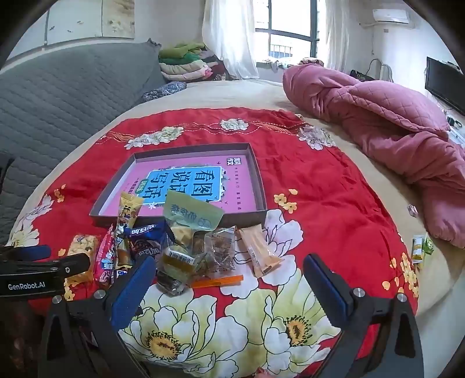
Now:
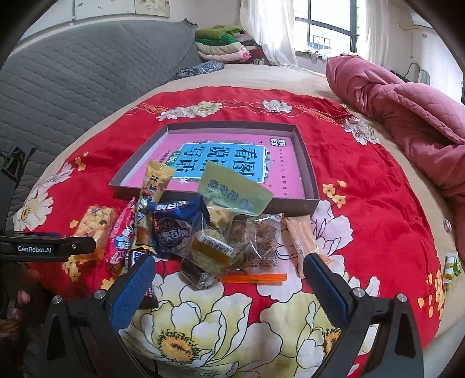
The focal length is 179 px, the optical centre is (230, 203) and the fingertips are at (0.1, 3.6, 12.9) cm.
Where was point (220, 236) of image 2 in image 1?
[184, 250]
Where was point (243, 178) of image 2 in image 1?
[199, 200]
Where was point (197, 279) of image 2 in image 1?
[170, 287]
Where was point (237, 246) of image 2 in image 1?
[197, 256]
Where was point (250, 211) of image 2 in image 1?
[207, 227]
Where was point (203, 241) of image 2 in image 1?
[169, 255]
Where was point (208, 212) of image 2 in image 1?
[173, 232]
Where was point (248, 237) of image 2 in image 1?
[207, 248]
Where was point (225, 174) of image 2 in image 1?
[184, 199]
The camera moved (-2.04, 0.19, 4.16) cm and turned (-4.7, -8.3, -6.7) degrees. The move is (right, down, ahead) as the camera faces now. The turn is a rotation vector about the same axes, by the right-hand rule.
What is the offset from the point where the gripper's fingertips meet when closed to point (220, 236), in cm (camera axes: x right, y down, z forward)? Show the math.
Same point in image 1: (184, 250)
Lens distortion: too large to triangulate
Estimated depth ≈ 16.0 cm
Right of the camera = (x - centre x) * depth / focal length = (220 - 230) * 16.0 / 179 = -0.9 cm
Down from the camera = (y - centre y) * depth / focal length = (236 - 203) * 16.0 / 179 = 2.9 cm
Offset = (right, down, depth) - fingertips = (-0.9, 2.9, 16.0) - (0.1, 3.6, 12.9) = (-1.0, -0.7, 3.1) cm
Would the fingertips close on that exact spot? no
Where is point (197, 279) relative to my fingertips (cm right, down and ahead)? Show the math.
Same point in image 1: (170, 287)
Lens distortion: too large to triangulate
Estimated depth ≈ 15.7 cm
Right of the camera ≈ -3.2 cm
Down from the camera ≈ 7.2 cm
Offset = (right, down, depth) - fingertips = (-3.2, 7.2, 15.7) - (0.1, 3.6, 12.9) = (-3.3, 3.6, 2.8) cm
Would the fingertips close on that exact spot? no
